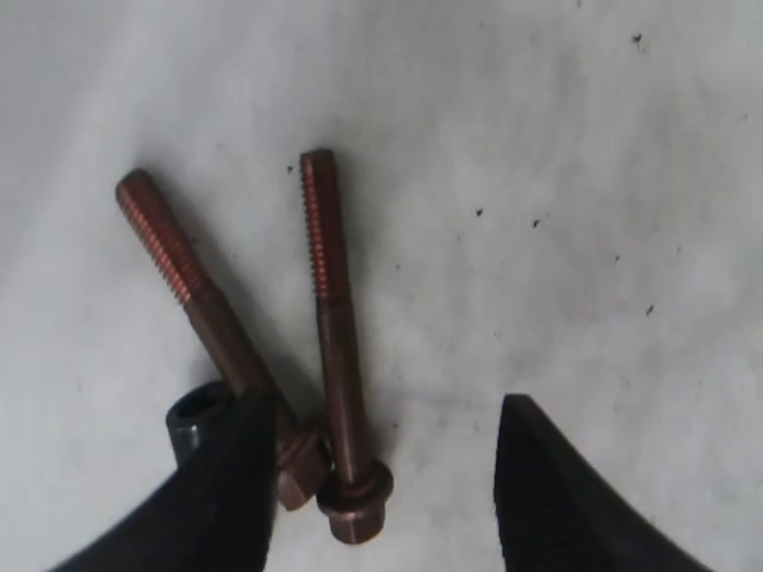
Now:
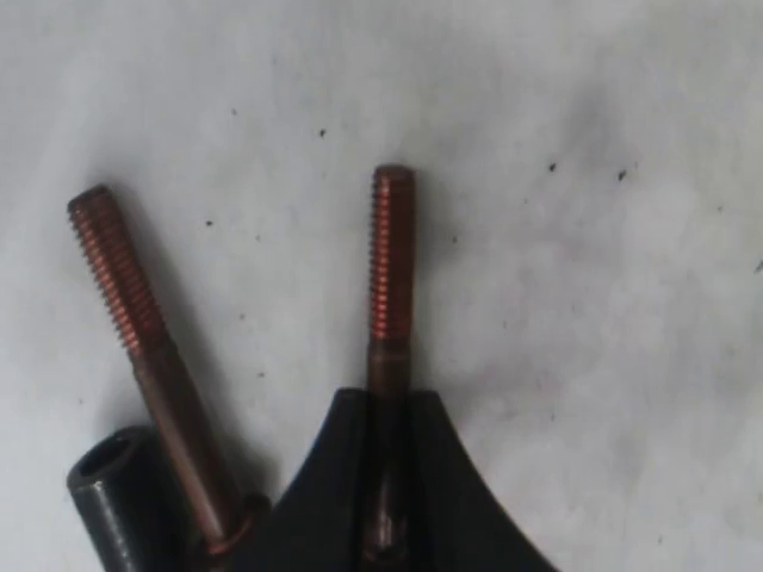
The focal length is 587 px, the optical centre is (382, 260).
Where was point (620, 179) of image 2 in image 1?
[535, 225]
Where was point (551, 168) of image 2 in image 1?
[480, 212]
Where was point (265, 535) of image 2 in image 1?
on the gripper
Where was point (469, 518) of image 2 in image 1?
on the gripper
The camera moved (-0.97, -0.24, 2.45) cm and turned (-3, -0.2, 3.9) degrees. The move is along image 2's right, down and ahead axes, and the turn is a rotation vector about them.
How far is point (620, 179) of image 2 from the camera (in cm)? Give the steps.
In image 1: (535, 225)
Lens distortion: small
With the camera's turn undone = (535, 225) rotated by (3, 0.2, -3.9) degrees = (534, 184)
Shift in x = 534 - 620 = -86 px
Pixels from centre = 534 - 382 = 152 px
Depth = (focal length * move right - pixels from centre * move ahead) / shift = (587 * (-0.97) - 152 * 2.45) / (-86) = (-569.39 - 372.4) / (-86) = -941.79 / (-86) = 11.0 cm
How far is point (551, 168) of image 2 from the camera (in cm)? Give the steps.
In image 1: (480, 212)
Lens distortion: small
With the camera's turn undone = (480, 212) rotated by (3, 0.2, -3.9) degrees = (478, 174)
Shift in x = 478 - 551 = -73 px
Pixels from centre = 478 - 382 = 96 px
Depth = (focal length * move right - pixels from centre * move ahead) / shift = (587 * (-0.97) - 96 * 2.45) / (-73) = (-569.39 - 235.2) / (-73) = -804.59 / (-73) = 11.0 cm
